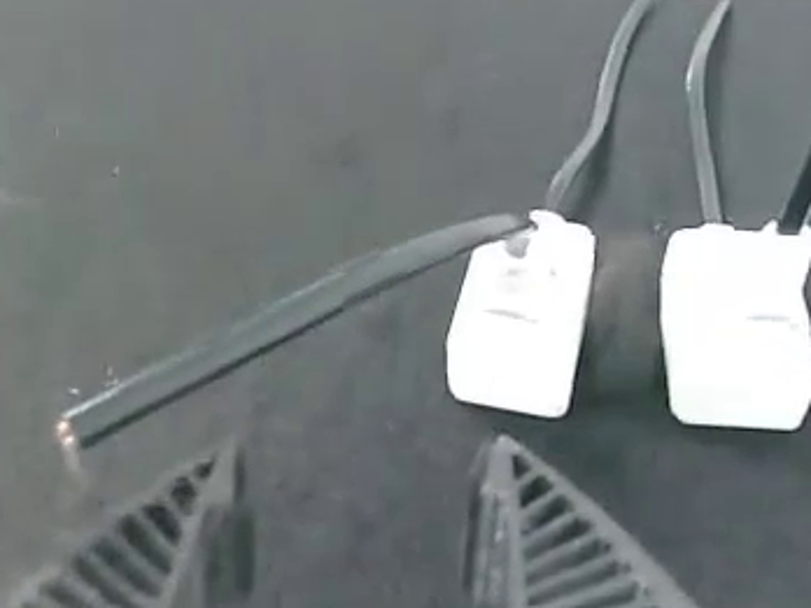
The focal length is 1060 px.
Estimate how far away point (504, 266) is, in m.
0.26
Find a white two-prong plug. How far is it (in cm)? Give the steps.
Position in the image: (516, 331)
Endpoints: (461, 300), (582, 321)
Size in the image = √((582 - 461)² + (321 - 300)²) = 123 px
Physical size ≈ 2.9 cm
Depth = focal length · physical size / size in the image = 1060 · 2.9 / 123 = 25.0 cm
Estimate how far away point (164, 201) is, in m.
0.30
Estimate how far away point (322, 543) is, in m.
0.23
